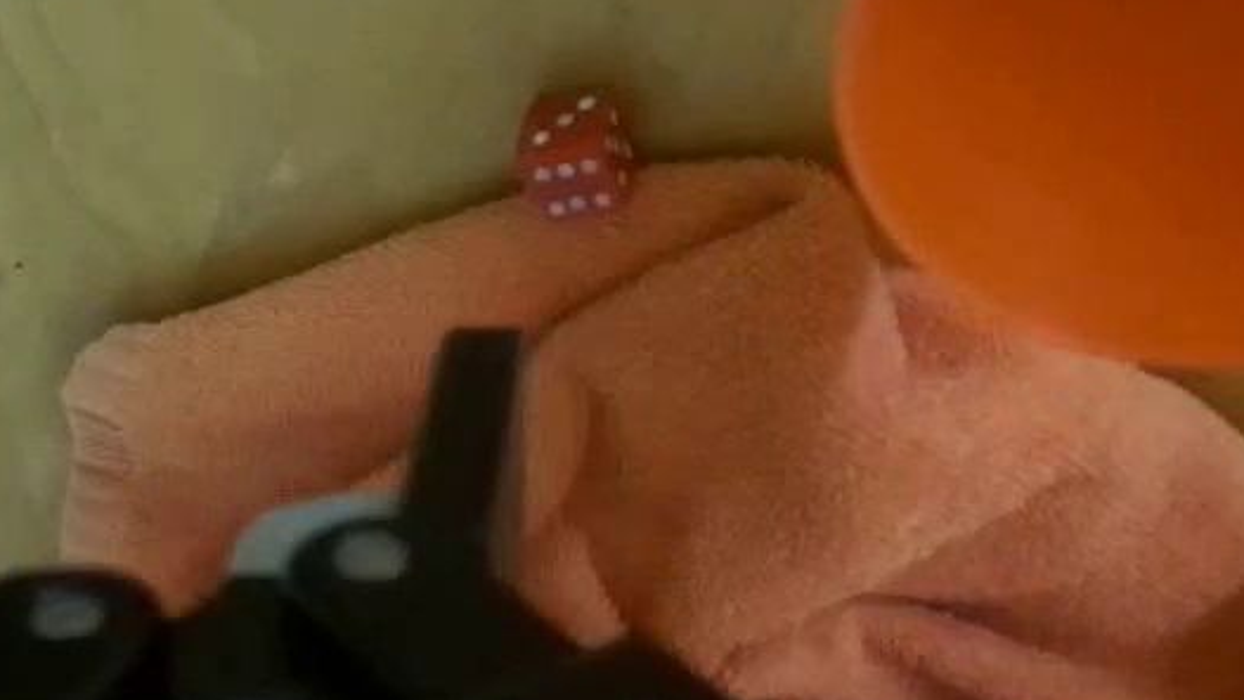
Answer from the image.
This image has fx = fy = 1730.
how wide the red die is?
~0.020 metres
How far is the red die from where the picture was taken?
~0.278 metres
